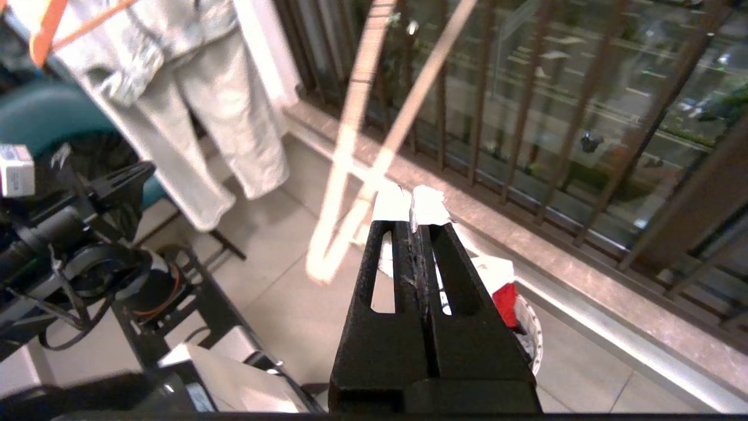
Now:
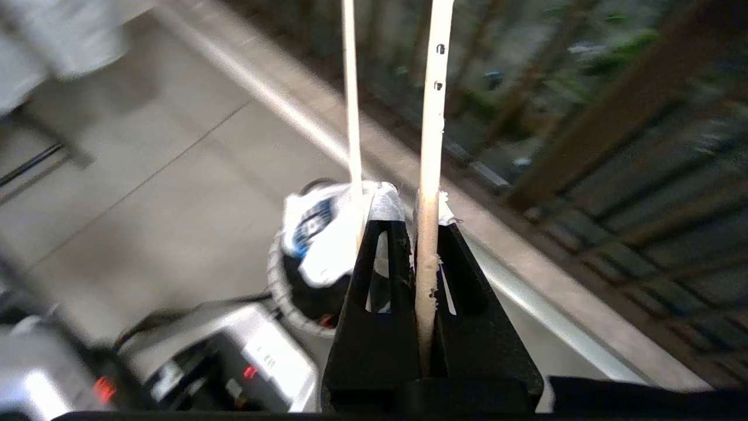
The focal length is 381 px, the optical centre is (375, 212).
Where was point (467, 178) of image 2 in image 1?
[582, 246]
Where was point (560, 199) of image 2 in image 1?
[696, 258]
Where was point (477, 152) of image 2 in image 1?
[590, 220]
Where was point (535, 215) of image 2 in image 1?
[666, 278]
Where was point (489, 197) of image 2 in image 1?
[611, 263]
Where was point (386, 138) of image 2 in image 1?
[494, 217]
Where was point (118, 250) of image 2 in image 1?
[268, 330]
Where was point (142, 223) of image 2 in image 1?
[287, 305]
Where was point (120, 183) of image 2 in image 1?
[268, 272]
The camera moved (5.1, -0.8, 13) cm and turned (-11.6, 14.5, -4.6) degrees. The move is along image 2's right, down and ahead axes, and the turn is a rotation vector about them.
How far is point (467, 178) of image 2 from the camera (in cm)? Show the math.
Same point in image 1: (582, 246)
Lens distortion: small
With the camera's turn undone = (582, 246) rotated by (11.6, -14.5, 4.6) degrees = (470, 180)
Parallax in x = 470 − 467 = 3 px, too small to triangulate
Estimated depth ≈ 111.3 cm
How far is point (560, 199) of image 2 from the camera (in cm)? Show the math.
Same point in image 1: (696, 258)
Lens distortion: small
With the camera's turn undone = (696, 258) rotated by (11.6, -14.5, 4.6) degrees = (555, 197)
Parallax in x = 555 − 560 = -5 px, too small to triangulate
Estimated depth ≈ 96.9 cm
